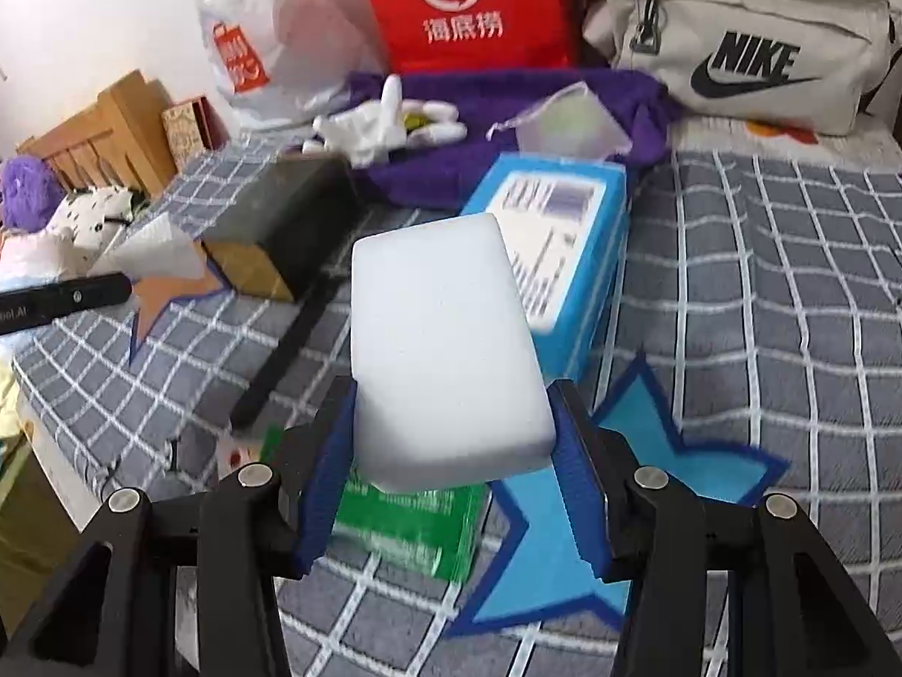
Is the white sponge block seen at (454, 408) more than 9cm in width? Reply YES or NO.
NO.

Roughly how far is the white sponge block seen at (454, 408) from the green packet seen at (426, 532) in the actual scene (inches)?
5.1in.

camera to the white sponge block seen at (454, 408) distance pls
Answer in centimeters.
10.1cm.

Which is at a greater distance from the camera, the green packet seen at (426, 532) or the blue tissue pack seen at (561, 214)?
The blue tissue pack.

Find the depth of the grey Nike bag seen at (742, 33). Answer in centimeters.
32.5cm.

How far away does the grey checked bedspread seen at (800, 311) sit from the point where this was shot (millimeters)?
218mm.

